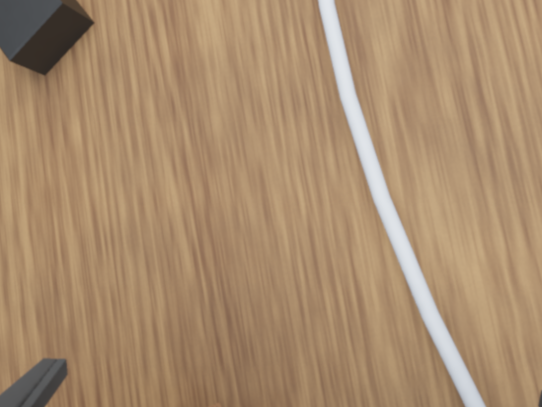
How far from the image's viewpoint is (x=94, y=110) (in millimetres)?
231

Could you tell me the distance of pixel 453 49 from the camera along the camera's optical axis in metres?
0.189

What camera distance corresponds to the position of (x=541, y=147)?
17.9cm

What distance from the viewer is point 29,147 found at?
0.786 ft

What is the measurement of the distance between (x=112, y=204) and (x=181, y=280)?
43mm

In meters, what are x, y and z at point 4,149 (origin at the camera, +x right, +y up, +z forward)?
(-0.115, 0.023, 0.244)

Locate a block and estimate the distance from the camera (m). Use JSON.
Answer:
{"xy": [31, 14], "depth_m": 0.217}

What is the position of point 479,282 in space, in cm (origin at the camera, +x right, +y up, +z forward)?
(6.7, -2.5, 18.2)

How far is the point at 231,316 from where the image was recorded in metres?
0.207

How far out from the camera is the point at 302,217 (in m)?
0.201

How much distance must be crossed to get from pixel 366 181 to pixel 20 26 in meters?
0.146

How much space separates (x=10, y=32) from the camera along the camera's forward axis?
0.719ft

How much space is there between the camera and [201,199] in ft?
0.701

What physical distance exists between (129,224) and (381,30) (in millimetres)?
120
